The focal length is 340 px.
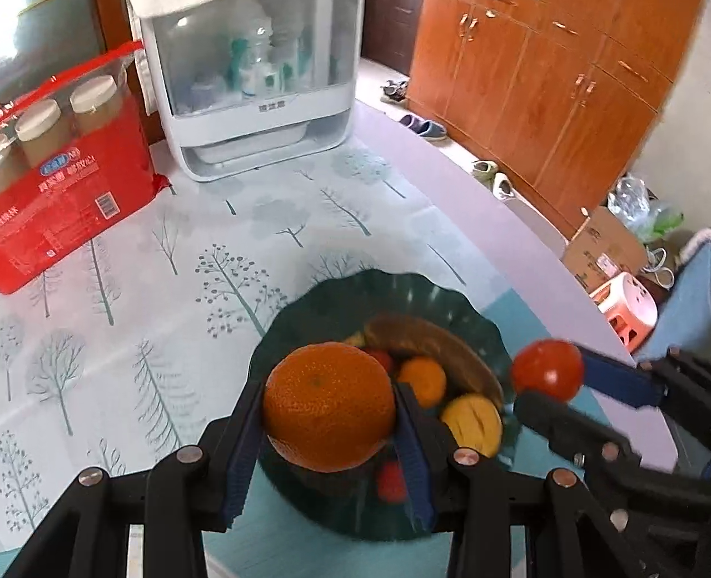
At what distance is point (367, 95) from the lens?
2.114 m

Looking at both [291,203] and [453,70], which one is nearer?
[291,203]

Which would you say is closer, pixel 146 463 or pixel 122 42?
pixel 146 463

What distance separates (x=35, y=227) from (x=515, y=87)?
74.40 inches

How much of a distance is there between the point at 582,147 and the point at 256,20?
1576 millimetres

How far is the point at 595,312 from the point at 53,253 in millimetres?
709

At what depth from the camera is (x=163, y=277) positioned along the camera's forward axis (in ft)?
1.076

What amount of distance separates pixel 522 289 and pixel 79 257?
552 millimetres

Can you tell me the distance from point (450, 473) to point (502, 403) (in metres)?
0.229

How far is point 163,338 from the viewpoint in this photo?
0.291m

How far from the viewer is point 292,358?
0.111 m

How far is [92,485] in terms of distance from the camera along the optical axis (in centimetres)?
5.3

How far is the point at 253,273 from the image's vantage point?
34.4cm

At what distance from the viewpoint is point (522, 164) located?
5.254 feet

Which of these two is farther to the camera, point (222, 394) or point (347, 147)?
point (347, 147)

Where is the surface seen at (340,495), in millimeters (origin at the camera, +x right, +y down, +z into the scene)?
(-8, 145, 211)

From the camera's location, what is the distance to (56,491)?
0.183 meters

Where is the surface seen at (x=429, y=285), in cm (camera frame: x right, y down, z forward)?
(7.3, -0.4, 33.0)

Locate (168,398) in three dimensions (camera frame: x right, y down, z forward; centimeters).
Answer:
(-16.5, 9.7, 26.1)

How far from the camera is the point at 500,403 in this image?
0.268 metres

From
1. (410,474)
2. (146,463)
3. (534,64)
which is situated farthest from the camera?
(534,64)

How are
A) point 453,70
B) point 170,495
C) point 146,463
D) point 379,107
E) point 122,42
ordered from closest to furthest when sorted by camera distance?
point 170,495
point 146,463
point 122,42
point 453,70
point 379,107

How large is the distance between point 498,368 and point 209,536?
292 millimetres
